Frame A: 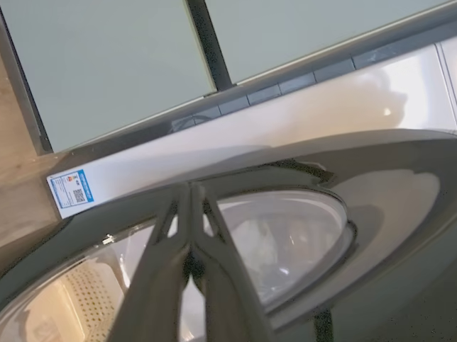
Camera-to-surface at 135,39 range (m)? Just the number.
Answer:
0.487
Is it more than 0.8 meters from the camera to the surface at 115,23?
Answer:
no
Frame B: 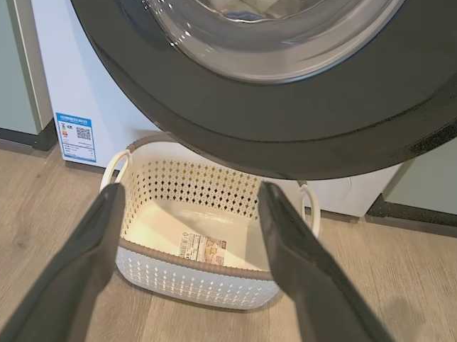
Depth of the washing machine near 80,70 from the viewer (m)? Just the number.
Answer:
0.502
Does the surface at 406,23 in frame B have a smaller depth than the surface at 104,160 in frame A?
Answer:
yes
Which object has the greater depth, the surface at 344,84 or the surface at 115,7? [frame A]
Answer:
surface at 115,7
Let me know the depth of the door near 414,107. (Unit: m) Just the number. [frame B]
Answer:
0.273
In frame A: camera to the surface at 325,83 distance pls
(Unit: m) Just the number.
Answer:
0.415
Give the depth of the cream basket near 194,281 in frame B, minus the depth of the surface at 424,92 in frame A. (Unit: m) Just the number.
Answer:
0.067
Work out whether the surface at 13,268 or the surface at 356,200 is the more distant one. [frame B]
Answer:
surface at 356,200
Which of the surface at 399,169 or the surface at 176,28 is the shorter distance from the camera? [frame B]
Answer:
surface at 176,28
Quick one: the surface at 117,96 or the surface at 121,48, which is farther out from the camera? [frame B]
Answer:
surface at 117,96
